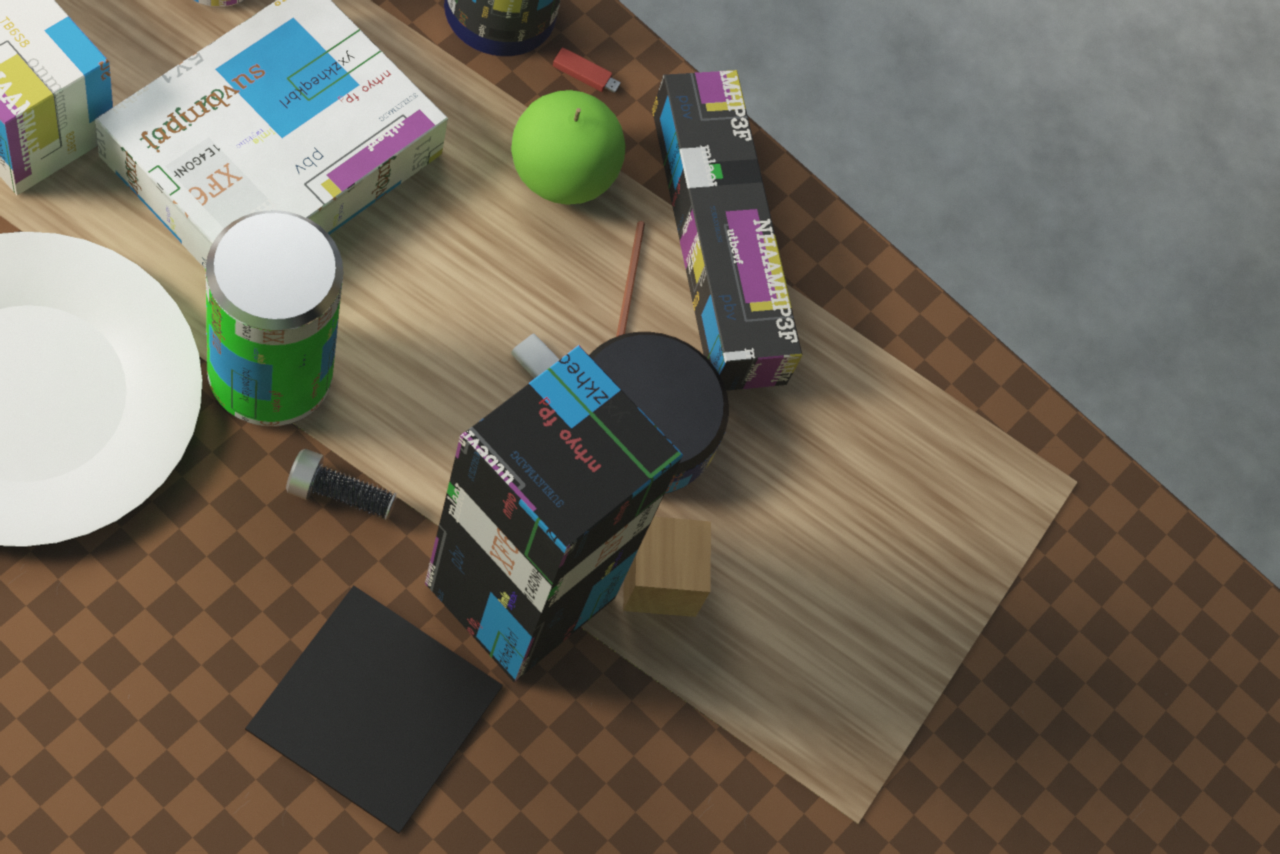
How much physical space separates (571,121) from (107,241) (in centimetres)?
26.0

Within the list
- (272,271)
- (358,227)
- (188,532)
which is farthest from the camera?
(358,227)

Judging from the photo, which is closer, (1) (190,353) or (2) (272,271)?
(2) (272,271)

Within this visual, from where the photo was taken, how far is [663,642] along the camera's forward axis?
1147 millimetres

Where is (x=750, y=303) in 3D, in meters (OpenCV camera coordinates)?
(0.060, -0.067, 1.194)

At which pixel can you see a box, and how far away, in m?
(547, 511), 0.958 m

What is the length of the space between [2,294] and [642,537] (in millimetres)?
370

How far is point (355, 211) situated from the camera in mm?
1213

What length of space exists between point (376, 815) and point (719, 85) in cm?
45.6

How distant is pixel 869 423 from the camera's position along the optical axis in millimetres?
1221

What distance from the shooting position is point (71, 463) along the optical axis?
3.700 feet

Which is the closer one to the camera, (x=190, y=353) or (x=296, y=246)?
(x=296, y=246)

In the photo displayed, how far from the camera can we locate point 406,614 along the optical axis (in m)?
1.131

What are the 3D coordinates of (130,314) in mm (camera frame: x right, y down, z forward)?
(-270, -60, 1160)

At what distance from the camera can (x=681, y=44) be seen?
216.0 centimetres

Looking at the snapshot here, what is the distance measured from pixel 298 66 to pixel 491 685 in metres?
0.360

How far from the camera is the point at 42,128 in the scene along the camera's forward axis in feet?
3.782

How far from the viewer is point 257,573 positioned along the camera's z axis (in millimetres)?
1126
